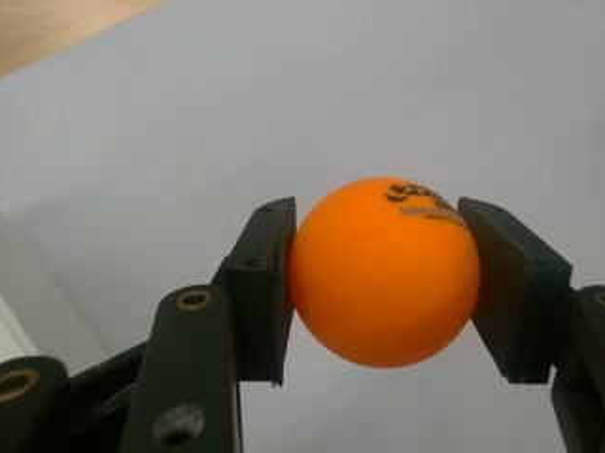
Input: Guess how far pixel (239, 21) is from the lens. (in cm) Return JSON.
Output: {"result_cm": 32.1}
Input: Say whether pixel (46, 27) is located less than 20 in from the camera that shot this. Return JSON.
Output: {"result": true}
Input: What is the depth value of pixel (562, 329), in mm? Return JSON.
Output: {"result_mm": 72}
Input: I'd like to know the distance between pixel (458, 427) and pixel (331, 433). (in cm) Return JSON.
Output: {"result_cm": 6.5}
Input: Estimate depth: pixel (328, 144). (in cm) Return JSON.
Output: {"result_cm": 27.5}
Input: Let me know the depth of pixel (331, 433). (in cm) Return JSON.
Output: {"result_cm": 20.2}
